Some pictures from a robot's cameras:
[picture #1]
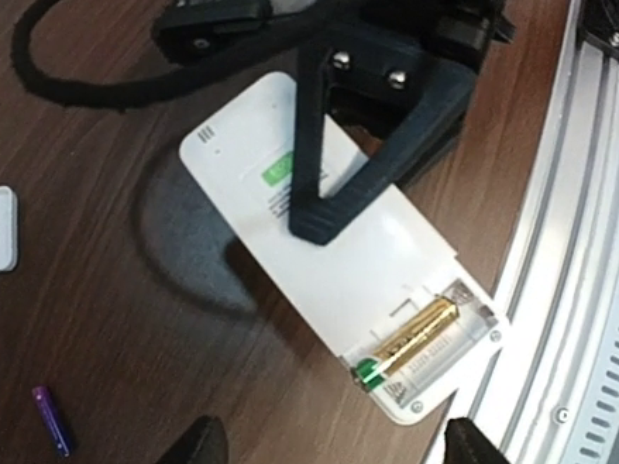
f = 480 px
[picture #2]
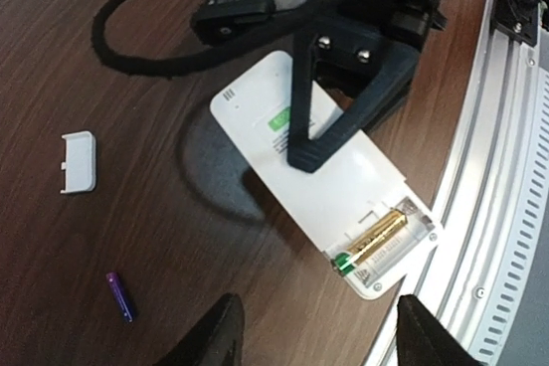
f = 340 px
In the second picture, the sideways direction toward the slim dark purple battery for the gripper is left.
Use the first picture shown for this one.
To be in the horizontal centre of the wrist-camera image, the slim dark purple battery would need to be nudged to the right.
